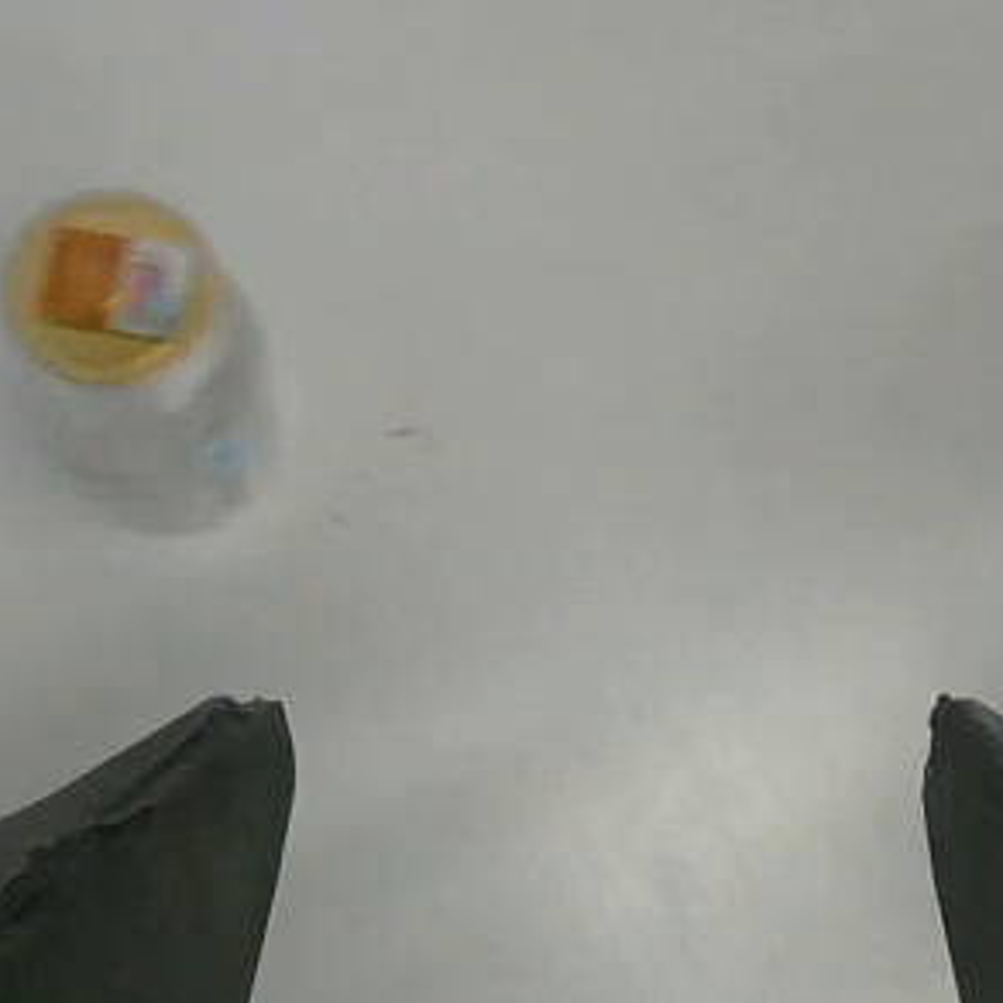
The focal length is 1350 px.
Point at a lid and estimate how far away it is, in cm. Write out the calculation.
Location: (104, 283)
Edges: (5, 288), (214, 288)
Size in the image = 214 − 5 = 209 px
True size ≈ 3.7 cm
Distance = focal length × true size / size in the image = 1350 × 3.7 / 209 = 23.9 cm
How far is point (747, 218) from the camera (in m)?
0.376
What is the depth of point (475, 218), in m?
0.361
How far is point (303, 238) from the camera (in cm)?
35.2
